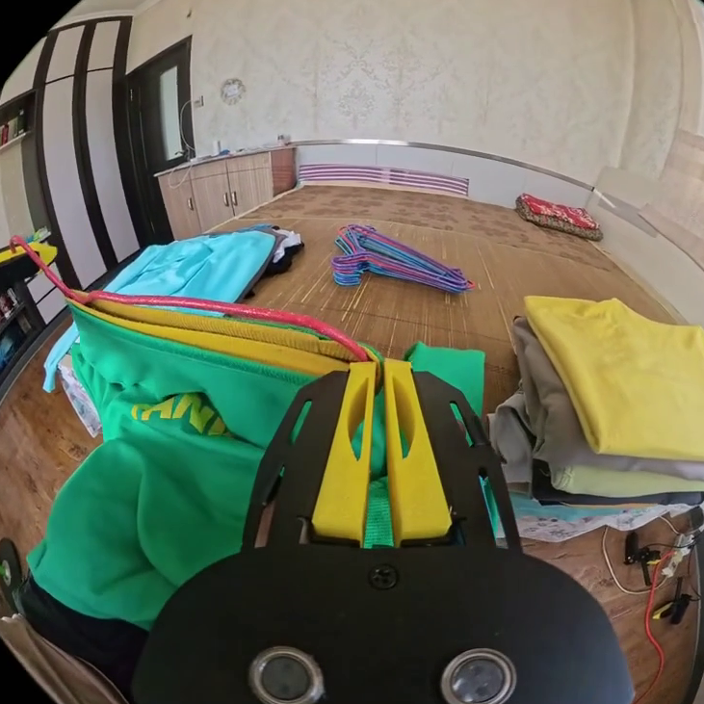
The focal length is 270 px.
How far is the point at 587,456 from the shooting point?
0.601 ft

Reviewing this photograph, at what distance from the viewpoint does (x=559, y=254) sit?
1.167 meters

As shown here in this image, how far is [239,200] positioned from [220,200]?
221 mm

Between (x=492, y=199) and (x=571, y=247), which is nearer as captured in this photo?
(x=571, y=247)

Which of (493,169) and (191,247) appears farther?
(493,169)

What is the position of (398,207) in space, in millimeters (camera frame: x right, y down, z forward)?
(283, -954, 1623)

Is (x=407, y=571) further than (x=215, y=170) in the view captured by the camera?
No

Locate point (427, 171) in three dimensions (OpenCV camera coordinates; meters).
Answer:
(0.624, -1.618, 2.051)

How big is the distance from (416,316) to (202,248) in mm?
813

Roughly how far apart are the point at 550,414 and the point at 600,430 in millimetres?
61

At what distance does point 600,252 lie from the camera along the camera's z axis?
134.2cm

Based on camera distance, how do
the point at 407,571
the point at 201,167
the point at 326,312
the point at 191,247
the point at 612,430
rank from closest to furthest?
the point at 407,571 → the point at 612,430 → the point at 326,312 → the point at 191,247 → the point at 201,167

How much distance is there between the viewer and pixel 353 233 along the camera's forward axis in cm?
94.4

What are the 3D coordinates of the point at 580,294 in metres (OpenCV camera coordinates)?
(0.909, -0.251, 0.826)

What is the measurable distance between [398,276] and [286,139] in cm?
235.8

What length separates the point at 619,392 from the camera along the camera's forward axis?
180mm

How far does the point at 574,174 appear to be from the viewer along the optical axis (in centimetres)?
160.9

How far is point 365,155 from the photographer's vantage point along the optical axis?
2085 mm

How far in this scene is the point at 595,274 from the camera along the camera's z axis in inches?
39.58

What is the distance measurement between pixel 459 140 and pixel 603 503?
2630 millimetres

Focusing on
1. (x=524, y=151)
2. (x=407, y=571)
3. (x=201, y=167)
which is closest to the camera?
(x=407, y=571)

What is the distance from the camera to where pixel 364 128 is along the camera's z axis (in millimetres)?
1929

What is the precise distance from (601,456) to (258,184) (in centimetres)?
260.4
